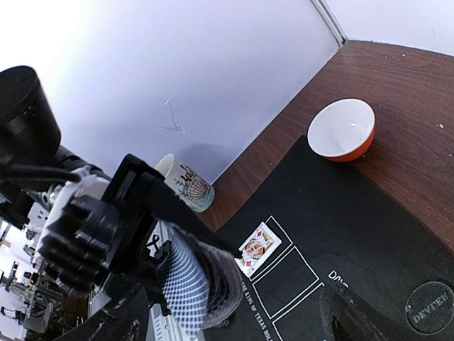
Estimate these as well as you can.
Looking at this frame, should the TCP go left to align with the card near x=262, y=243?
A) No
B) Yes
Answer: A
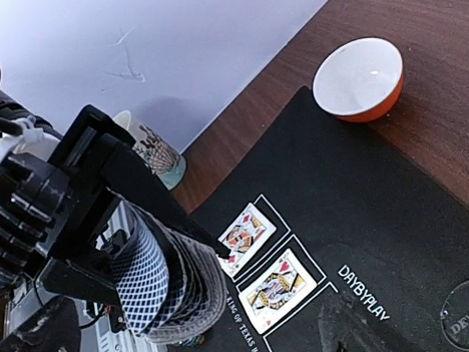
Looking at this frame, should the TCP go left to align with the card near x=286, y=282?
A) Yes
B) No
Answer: B
